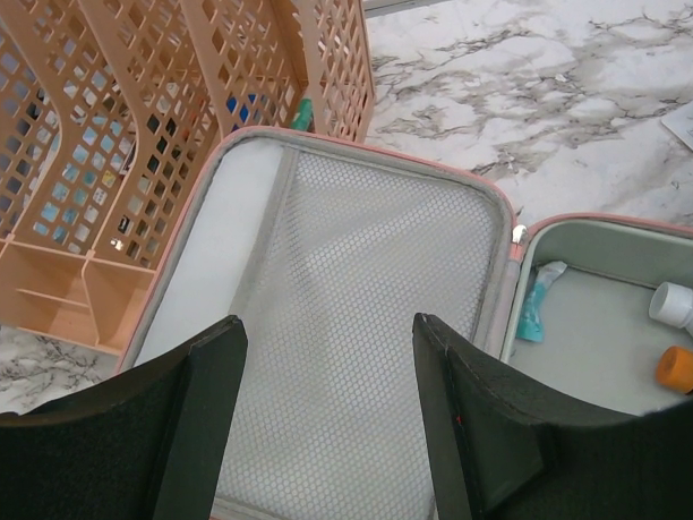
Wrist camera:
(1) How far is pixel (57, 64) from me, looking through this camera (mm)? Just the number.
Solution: 391
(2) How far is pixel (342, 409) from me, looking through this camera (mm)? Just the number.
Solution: 265
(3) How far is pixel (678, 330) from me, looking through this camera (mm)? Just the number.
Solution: 324
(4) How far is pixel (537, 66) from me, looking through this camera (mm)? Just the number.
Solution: 455
